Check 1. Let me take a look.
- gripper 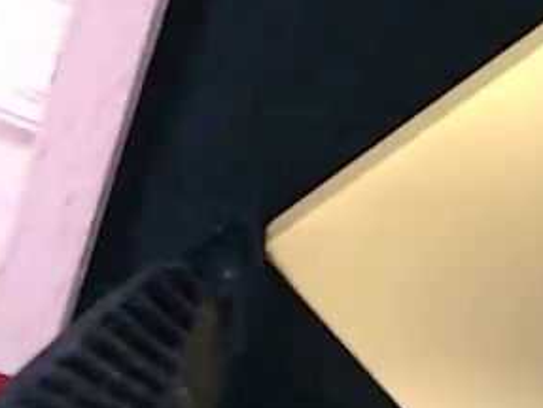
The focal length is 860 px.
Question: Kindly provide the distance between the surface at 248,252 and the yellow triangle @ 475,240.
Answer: 32 mm

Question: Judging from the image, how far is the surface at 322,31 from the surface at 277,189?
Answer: 24 mm

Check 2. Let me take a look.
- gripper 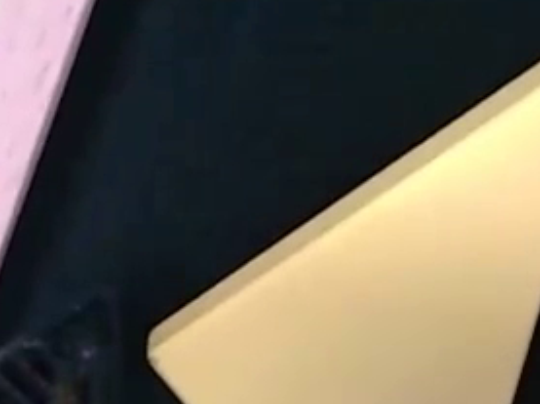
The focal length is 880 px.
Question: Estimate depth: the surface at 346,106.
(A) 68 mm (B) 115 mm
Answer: (B)

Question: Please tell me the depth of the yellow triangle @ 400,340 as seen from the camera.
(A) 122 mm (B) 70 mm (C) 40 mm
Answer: (A)

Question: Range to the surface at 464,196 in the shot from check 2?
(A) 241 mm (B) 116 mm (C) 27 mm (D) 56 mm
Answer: (B)

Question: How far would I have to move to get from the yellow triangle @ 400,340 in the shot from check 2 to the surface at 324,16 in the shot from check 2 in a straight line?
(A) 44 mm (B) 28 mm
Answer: (A)

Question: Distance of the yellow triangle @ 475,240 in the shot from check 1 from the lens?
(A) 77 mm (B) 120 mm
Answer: (B)

